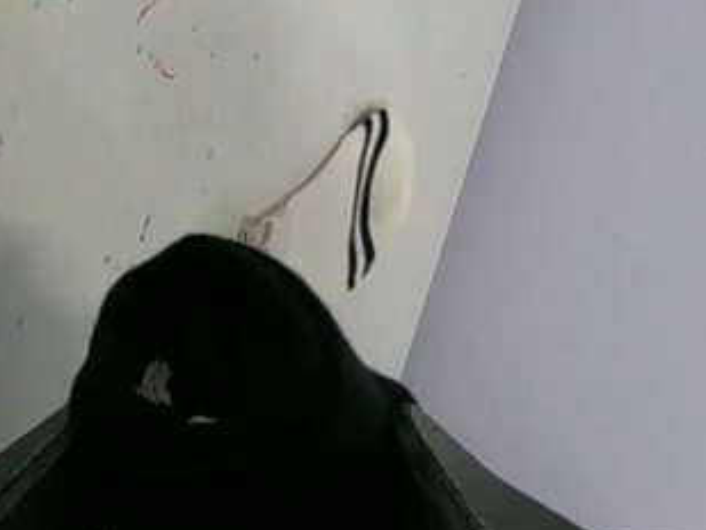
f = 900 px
**I want to know how far the black sock near (238,421) is from the camera.**
11.8 cm

**Pixel (252,241) closer than 10 cm to the lens? True or false?**
False

**I want to know how far the black sock near (238,421) is from pixel (700,142).**
62.4 cm

**Say how much deeper pixel (576,10) sits than pixel (133,3).**
52.7 cm

**Which has the larger distance to the camera, pixel (167,161) or pixel (677,524)?**
Pixel (677,524)

